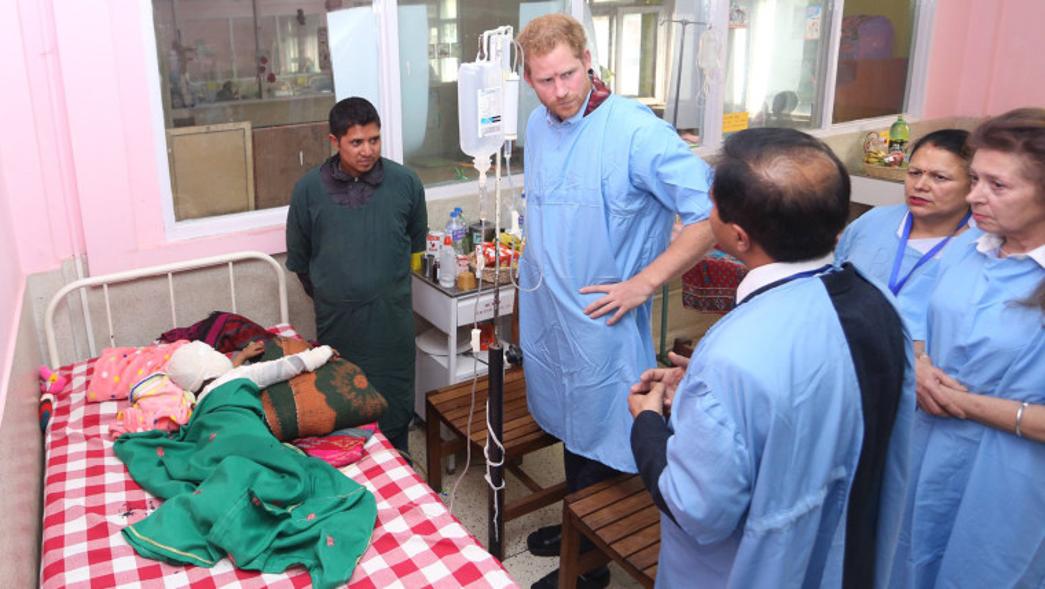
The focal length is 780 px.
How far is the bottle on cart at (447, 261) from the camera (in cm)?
318.0
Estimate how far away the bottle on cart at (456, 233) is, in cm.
336.5
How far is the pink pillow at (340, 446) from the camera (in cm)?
227.7
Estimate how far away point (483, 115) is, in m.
1.89
